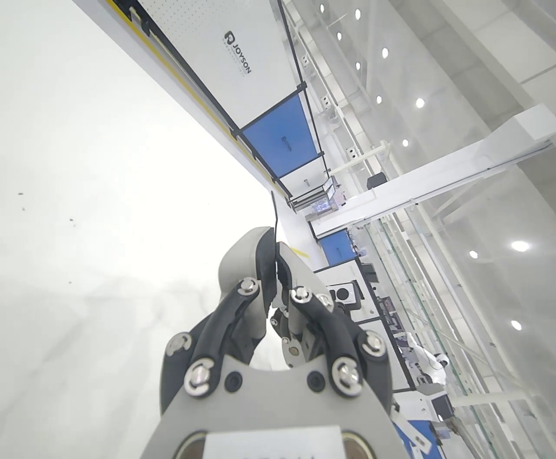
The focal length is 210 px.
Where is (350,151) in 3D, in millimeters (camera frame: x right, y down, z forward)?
(1672, -1988, 4310)

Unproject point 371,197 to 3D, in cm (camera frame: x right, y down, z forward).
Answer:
(141.7, -64.8, 288.2)

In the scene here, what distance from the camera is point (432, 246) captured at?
3.866 m

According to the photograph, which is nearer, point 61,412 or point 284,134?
point 61,412

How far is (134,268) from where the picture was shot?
192 mm

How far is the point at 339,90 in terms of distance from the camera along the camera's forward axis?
4.441m

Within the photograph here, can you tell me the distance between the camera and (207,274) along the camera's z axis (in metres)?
0.291

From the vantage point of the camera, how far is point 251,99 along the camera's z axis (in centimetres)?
195.8

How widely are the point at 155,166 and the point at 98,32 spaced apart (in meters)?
0.211

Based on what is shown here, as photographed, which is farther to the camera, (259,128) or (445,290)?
(445,290)

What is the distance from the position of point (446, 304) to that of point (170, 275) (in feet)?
17.515

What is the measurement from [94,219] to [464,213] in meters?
4.346

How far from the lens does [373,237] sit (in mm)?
4546

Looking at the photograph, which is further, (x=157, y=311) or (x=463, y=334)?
(x=463, y=334)

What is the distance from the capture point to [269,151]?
2.721 m

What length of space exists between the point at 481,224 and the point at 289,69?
10.952ft

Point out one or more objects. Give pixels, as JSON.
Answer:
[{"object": "zip tie", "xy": [276, 219]}]

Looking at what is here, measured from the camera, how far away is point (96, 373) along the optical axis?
0.136 meters
